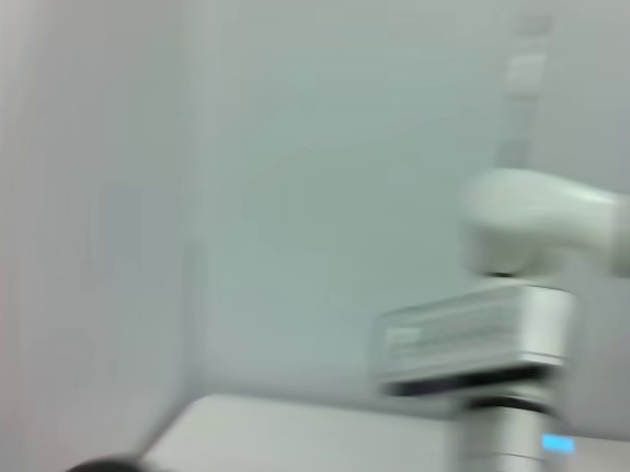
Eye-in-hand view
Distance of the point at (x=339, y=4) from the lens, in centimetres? about 77.7 centimetres
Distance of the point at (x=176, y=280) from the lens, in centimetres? about 83.2 centimetres
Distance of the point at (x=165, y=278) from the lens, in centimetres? about 79.9 centimetres
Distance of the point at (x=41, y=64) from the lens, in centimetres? about 55.7 centimetres
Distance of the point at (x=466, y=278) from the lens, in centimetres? about 83.1 centimetres
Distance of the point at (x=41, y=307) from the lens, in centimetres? about 55.8 centimetres
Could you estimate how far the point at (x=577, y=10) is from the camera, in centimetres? about 72.8 centimetres
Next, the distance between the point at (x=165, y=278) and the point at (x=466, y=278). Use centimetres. about 36.8 centimetres
